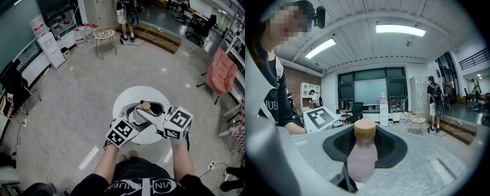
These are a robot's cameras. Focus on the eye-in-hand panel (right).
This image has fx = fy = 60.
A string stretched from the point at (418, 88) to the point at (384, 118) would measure 1.69 metres.
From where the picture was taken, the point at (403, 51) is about 1.73 metres away.
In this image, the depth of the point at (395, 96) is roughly 2.58 metres.
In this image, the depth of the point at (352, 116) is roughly 2.12 metres.
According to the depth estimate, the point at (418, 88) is 1.69 metres from the camera.
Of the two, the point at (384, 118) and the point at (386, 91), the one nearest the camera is the point at (384, 118).
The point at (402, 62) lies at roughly 2.21 metres from the camera.
